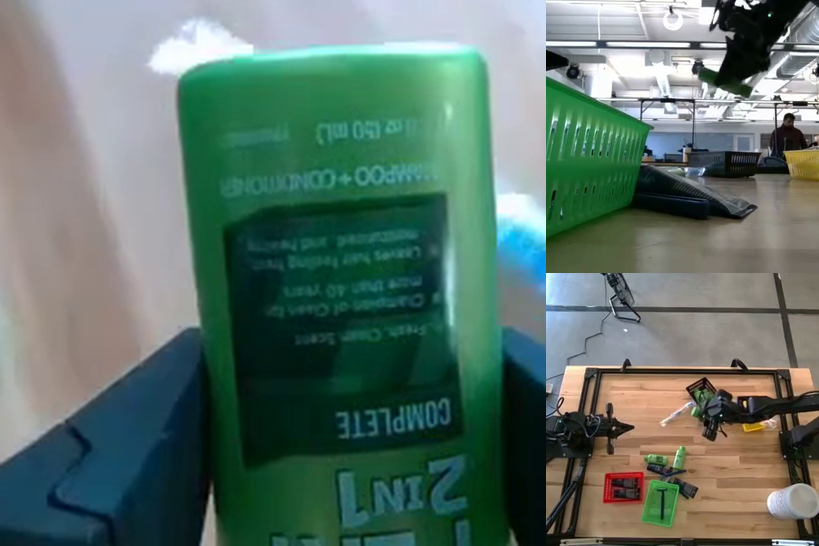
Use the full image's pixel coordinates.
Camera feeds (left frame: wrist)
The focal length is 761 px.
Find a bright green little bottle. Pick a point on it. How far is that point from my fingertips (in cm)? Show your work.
Where the fingertips would meet: at (360, 350), depth ≈ 10.9 cm
Bright green little bottle: at (329, 329), depth ≈ 8.2 cm
Ahead = object depth - fingertip depth = 8.2 - 10.9 = -2.7 cm
Right of the fingertips ≈ -0.6 cm
Down from the fingertips ≈ -0.7 cm
Distance = √(ahead² + right² + down²) = √((-2.7)² + (-0.6)² + (-0.7)²) = 2.9 cm
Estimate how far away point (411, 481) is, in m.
0.082
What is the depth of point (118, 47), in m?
0.315
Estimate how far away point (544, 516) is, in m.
0.084
